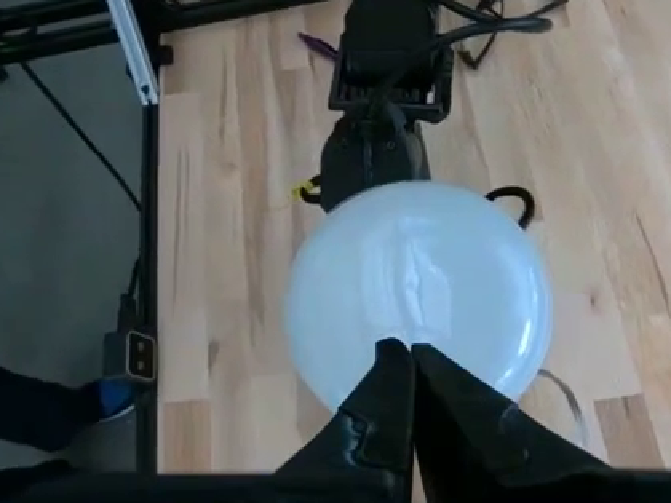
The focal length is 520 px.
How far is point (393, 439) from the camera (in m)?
0.07
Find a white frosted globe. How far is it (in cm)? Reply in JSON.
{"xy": [416, 269], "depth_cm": 17.7}
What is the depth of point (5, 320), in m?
1.35
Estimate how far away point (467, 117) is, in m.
0.56
